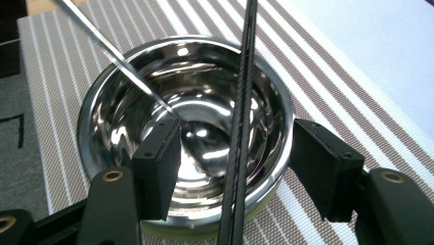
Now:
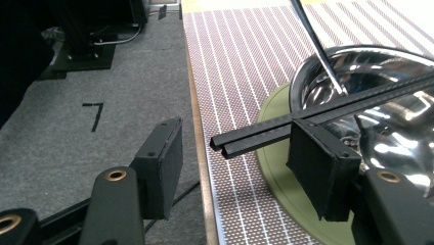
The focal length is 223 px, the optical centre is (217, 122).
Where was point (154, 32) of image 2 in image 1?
hidden
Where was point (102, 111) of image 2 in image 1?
[25, 123]
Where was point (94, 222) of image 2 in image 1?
on the gripper
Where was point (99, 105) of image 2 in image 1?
[19, 117]
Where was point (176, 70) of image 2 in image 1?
hidden
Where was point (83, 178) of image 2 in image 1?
[23, 199]
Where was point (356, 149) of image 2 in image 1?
[182, 142]
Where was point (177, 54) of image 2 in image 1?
hidden
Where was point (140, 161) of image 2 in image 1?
on the gripper
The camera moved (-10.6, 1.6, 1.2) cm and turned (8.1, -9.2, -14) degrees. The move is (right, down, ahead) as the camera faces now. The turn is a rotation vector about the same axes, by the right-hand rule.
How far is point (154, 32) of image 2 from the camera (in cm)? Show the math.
In image 1: hidden, so can't triangulate
Estimated depth ≈ 138.6 cm
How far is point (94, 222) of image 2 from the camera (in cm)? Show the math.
In image 1: it moves with the camera, so can't triangulate
Estimated depth ≈ 5.0 cm
